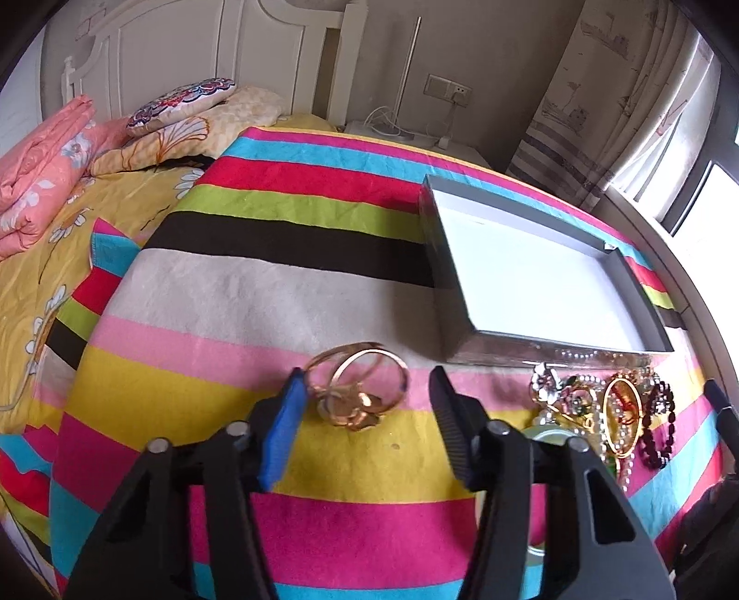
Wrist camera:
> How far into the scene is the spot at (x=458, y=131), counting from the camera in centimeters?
92.9 cm
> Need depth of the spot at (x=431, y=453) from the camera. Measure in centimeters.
11.8 cm
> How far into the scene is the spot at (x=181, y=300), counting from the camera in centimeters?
14.2 cm
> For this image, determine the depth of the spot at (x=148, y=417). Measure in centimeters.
9.8 cm
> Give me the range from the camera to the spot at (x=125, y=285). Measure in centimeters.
13.8 cm
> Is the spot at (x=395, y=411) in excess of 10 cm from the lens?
Yes
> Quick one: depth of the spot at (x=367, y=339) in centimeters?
15.2 cm
